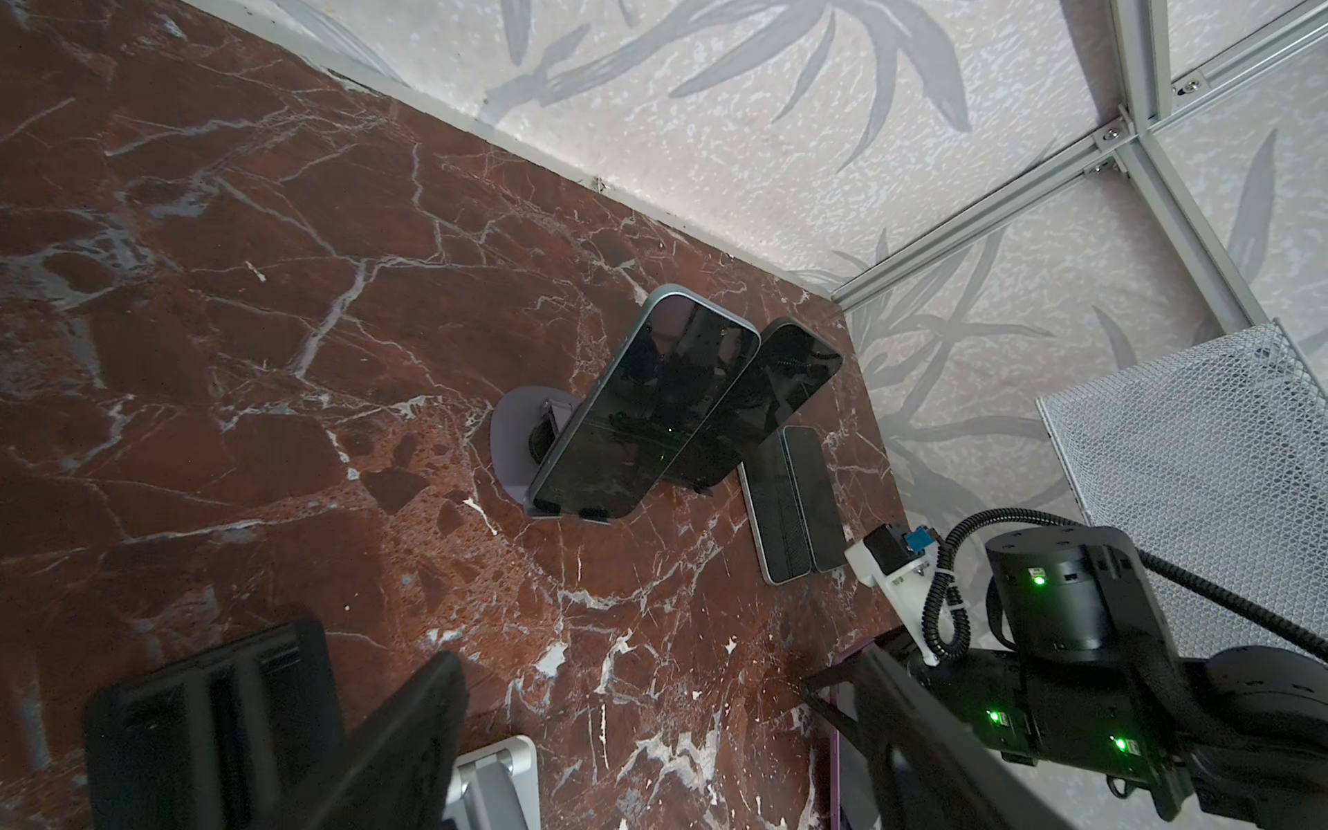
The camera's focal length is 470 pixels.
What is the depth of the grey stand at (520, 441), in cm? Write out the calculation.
Real size ≈ 7.3 cm
Edges: (500, 485), (545, 387)
Size in the image = √((545 - 500)² + (485 - 387)²) = 108 px
Distance = focal length × real size / size in the image = 470 × 7.3 / 108 = 31.8 cm
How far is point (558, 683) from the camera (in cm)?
27.6
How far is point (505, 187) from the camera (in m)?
0.377
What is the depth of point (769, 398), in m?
0.328
